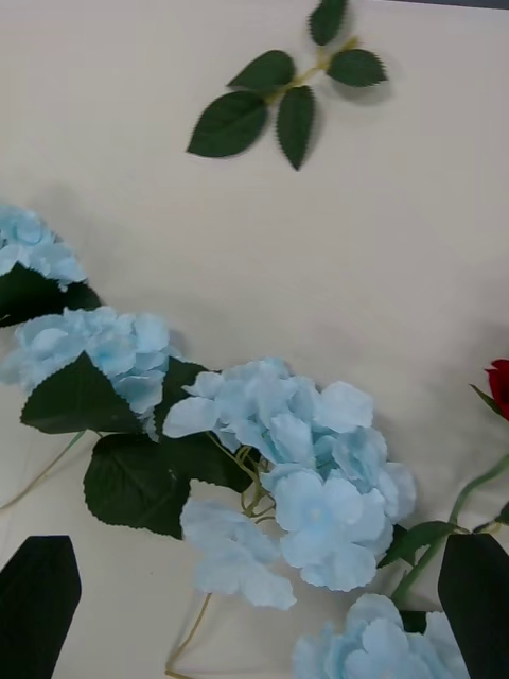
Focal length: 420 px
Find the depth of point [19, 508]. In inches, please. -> About 17.8 inches.
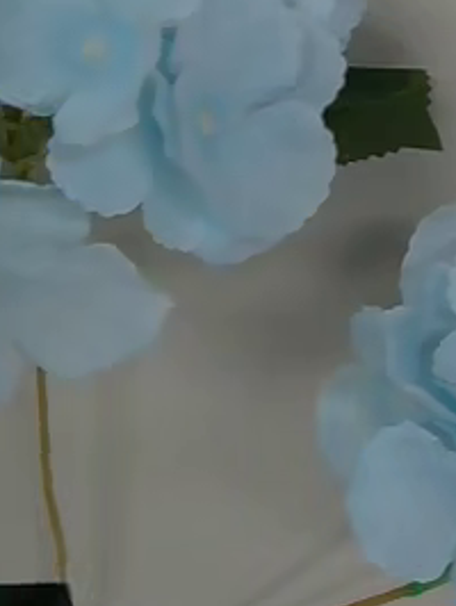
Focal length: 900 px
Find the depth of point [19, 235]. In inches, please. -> About 7.3 inches.
